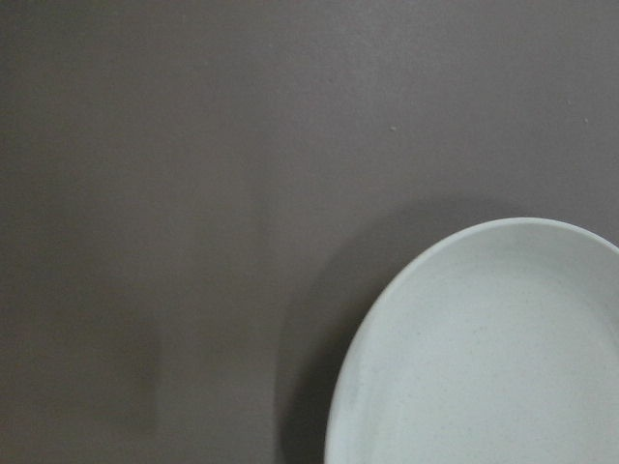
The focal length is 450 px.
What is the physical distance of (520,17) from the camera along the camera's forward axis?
0.802 ft

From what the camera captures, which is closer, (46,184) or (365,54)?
(46,184)

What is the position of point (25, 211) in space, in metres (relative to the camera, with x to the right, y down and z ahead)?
(-0.107, -0.009, 0.169)

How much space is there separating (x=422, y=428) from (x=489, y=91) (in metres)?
0.170

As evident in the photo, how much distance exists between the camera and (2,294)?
16.4 centimetres

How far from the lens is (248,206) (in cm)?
19.3

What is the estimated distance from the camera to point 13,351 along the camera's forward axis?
0.537 ft

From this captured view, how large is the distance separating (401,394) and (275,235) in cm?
8.9

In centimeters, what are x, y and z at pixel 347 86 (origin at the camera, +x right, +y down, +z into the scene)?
(1.8, -7.0, 21.1)

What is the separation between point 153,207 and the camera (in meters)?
0.182

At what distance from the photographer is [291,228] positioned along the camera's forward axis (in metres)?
0.197

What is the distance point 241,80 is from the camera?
0.647ft

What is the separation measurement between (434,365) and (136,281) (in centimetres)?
13.4

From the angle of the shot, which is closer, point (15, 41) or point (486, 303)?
point (15, 41)

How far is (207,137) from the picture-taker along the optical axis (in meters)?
0.191

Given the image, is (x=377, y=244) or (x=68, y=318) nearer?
(x=68, y=318)

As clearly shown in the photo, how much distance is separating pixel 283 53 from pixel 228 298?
0.112m

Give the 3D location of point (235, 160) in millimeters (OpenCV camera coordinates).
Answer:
(-32, -32, 193)

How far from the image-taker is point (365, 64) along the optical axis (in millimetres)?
215

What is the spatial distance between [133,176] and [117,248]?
0.030 meters

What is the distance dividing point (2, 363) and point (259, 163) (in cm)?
12.3
